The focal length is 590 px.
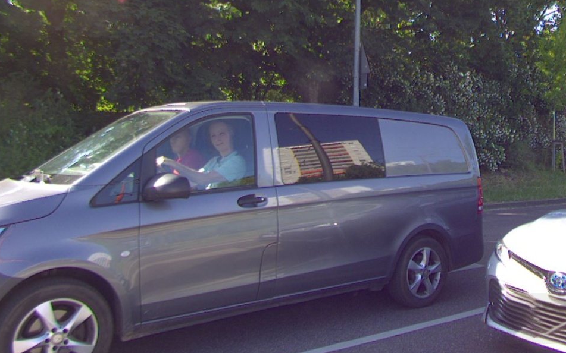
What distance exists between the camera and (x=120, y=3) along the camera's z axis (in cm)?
1207

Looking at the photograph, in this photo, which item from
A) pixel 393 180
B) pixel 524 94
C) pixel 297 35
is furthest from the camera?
pixel 524 94

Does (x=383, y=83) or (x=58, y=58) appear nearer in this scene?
(x=58, y=58)

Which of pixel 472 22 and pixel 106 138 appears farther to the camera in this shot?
pixel 472 22

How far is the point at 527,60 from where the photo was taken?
1003 inches

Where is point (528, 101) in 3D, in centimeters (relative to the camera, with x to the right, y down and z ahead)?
(1038, -301, 2378)

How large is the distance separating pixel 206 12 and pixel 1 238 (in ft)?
33.7

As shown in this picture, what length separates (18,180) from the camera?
493 cm

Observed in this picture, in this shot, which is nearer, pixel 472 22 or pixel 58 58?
pixel 472 22

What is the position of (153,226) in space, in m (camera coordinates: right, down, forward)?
(-0.85, 0.32, 4.16)

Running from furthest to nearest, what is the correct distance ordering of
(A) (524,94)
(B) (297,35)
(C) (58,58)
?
(A) (524,94), (C) (58,58), (B) (297,35)

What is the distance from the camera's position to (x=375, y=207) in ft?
16.9

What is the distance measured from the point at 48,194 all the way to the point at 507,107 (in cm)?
2028

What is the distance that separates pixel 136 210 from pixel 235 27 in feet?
34.0

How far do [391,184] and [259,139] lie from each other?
1.31m

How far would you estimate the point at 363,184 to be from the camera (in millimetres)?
5077

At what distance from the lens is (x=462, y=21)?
14467 mm

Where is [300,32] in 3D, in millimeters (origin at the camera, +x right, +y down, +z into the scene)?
(445, -3338, 14145)

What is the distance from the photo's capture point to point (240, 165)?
4.77 metres

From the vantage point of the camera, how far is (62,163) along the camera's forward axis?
4.67m

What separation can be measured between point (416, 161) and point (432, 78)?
15.6m

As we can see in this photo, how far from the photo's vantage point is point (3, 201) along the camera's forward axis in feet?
12.9

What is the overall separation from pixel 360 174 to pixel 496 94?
18413 millimetres
